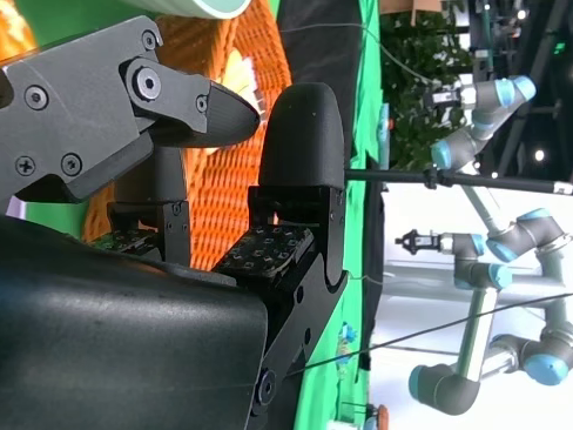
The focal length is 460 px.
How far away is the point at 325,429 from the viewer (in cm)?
81.6

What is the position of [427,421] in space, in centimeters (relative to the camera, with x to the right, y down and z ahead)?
(58.3, 85.1, 192.6)

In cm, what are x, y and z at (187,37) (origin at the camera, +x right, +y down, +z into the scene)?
(-7.3, -13.1, 32.7)

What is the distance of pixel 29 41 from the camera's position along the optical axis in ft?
0.572

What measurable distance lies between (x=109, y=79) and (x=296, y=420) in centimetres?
80.8

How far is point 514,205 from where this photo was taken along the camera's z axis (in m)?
2.156

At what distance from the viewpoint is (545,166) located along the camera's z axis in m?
6.424

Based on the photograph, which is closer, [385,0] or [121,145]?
[121,145]

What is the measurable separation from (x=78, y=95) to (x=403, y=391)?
2.100 m

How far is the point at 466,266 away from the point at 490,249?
310 mm

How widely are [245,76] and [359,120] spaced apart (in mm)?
722

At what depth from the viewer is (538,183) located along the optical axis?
0.876m

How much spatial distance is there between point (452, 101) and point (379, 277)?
55.2 centimetres

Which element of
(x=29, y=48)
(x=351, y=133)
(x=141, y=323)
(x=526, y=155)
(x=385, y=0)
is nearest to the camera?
(x=141, y=323)

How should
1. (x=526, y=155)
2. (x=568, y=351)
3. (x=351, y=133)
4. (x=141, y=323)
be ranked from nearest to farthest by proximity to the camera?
1. (x=141, y=323)
2. (x=351, y=133)
3. (x=568, y=351)
4. (x=526, y=155)

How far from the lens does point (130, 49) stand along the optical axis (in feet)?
0.282

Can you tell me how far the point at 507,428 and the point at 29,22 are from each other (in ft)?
6.988

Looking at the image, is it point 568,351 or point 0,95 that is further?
point 568,351

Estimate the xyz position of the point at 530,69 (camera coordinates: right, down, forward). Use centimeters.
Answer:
(325.3, -194.0, 606.5)

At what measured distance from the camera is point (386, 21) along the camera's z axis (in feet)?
15.981

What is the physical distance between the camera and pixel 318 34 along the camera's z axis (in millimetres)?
1149

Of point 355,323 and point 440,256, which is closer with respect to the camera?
point 355,323

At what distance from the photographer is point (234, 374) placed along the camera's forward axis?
0.079 meters
